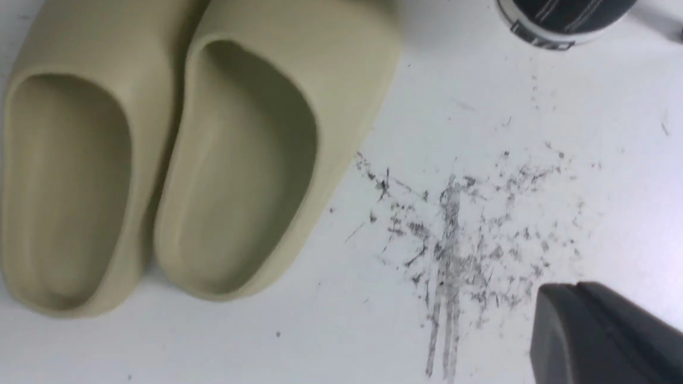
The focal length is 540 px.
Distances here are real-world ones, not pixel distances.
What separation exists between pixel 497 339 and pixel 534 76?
17.1cm

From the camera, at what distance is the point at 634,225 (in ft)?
1.12

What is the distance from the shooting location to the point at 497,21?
1.148 feet

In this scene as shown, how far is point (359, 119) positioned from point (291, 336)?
150 mm

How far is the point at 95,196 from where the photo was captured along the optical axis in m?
0.33

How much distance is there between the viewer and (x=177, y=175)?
0.32 m

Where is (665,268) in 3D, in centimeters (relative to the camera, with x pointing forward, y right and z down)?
(33.9, 20.5, 4.8)

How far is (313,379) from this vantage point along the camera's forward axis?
0.35 m

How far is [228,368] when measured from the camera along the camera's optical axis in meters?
0.36

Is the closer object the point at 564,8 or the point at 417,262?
the point at 564,8

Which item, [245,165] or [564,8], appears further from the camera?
[245,165]

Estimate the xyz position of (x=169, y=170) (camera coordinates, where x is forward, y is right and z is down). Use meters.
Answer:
(0.318, -0.101, -0.013)

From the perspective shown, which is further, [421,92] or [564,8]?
[421,92]

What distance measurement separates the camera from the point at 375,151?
0.35 meters

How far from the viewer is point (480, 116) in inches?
13.77

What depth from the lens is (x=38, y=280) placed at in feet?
1.10

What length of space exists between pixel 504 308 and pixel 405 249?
0.241ft

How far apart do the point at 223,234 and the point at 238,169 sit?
0.04 metres

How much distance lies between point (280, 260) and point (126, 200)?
99 mm

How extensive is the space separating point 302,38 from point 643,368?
9.44 inches

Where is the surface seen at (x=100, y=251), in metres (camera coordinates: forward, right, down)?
(0.332, -0.147, 0.037)
